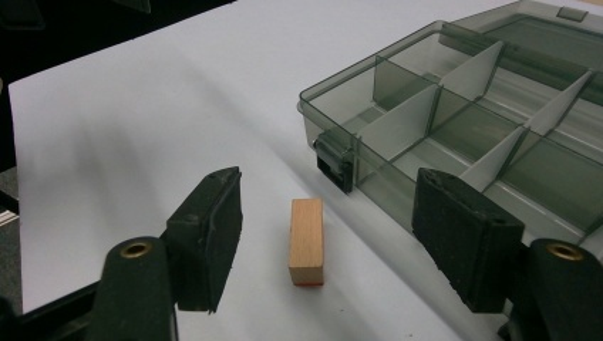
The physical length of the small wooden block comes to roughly 4 centimeters.
